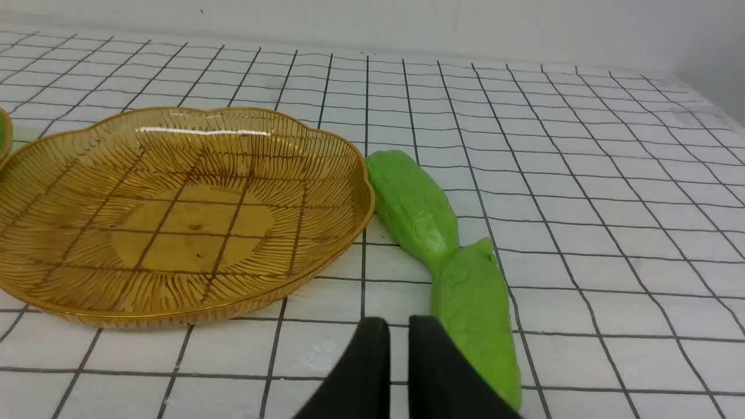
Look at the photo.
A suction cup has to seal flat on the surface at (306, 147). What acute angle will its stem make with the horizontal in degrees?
40
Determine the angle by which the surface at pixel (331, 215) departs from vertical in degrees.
57
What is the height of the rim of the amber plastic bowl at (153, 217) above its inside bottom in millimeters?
36
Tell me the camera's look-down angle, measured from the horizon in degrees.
34
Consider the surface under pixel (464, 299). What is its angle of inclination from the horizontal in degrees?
10
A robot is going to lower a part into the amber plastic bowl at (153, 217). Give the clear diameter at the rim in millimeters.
234
